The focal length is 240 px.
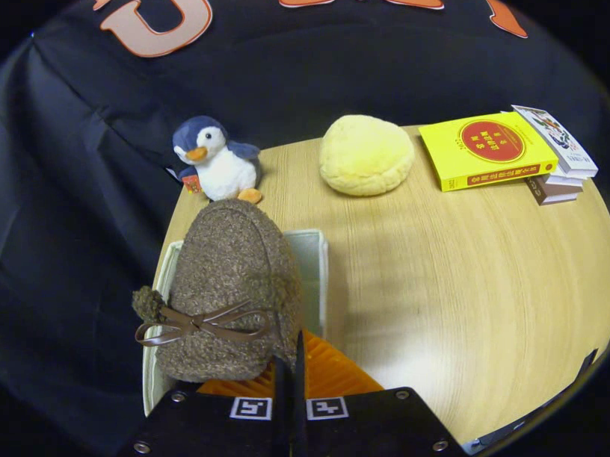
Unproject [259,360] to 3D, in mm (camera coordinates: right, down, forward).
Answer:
(-20, 70, 97)

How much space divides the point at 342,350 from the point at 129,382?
2.484 ft

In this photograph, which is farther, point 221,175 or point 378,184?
point 221,175

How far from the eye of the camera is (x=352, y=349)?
0.306m

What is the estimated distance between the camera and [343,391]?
75 millimetres

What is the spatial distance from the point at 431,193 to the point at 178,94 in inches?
28.55

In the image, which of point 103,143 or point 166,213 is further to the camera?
point 166,213

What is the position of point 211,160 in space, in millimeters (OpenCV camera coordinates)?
(-175, -151, 427)

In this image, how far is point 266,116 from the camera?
61.2cm

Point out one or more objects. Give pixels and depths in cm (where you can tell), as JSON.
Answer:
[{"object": "toy penguin", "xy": [215, 158], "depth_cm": 42.8}, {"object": "brown fuzzy shoe", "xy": [233, 291], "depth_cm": 12.5}, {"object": "open box", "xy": [316, 269]}]

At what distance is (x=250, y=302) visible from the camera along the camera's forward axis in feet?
0.396

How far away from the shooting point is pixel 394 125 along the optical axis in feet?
1.264

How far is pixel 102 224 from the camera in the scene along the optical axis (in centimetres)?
62.9

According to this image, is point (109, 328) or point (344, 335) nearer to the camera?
point (344, 335)

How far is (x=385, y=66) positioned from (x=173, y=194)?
864mm

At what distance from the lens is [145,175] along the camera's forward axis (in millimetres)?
742

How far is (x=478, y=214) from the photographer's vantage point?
1.167 feet

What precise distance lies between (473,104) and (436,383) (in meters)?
0.701
